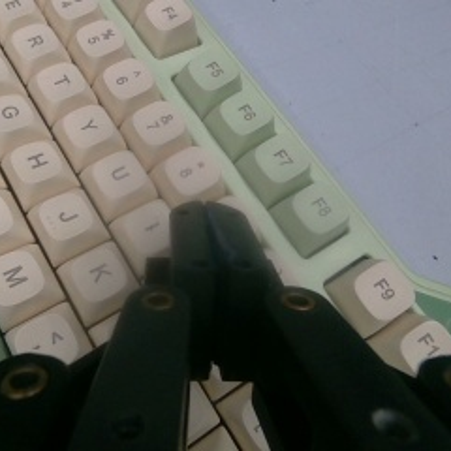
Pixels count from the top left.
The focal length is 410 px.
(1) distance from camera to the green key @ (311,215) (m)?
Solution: 0.119
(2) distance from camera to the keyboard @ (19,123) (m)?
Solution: 0.121
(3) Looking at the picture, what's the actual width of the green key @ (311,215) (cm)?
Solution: 1.9
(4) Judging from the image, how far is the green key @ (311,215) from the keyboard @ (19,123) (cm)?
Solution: 9.0
